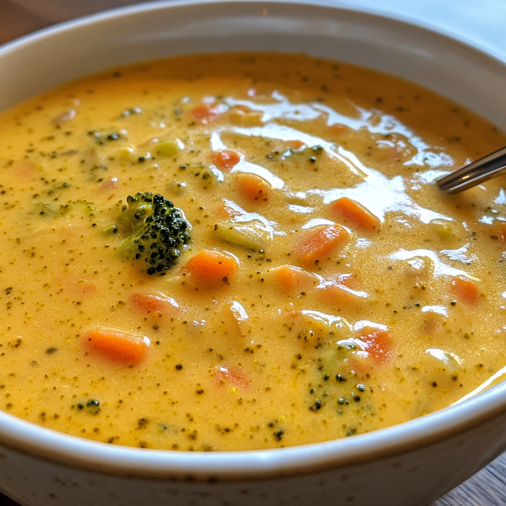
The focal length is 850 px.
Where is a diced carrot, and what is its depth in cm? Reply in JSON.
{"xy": [117, 346], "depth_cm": 21.7}
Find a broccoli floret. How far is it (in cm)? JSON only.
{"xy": [151, 231], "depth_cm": 23.5}
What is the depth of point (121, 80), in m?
0.312
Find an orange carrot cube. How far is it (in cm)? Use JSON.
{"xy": [320, 244], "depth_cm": 23.9}
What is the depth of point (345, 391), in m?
0.211
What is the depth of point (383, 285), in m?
0.232
